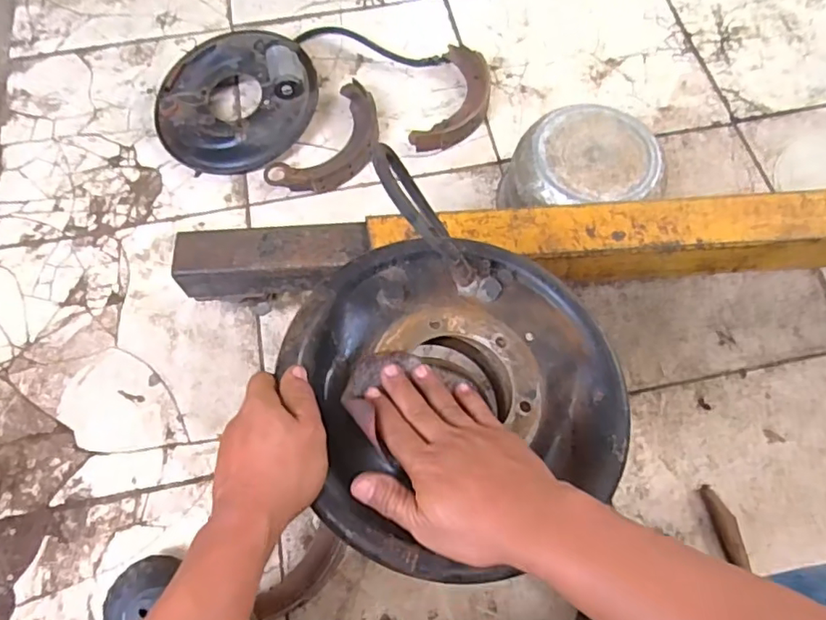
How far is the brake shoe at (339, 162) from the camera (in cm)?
93.7
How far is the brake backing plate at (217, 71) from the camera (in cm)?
94.3
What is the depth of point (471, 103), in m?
0.94
